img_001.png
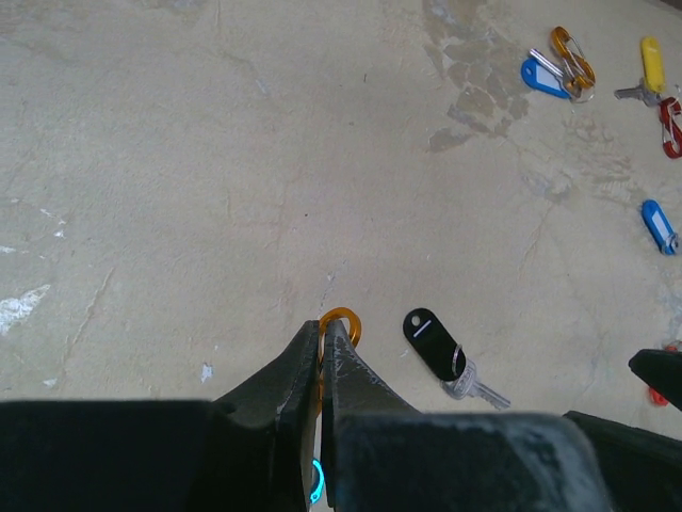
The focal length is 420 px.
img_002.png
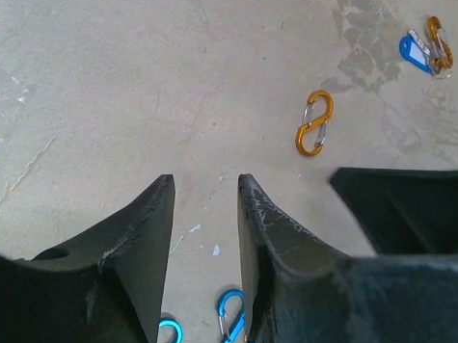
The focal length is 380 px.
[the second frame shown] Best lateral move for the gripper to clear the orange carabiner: left.
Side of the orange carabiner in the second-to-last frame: right.
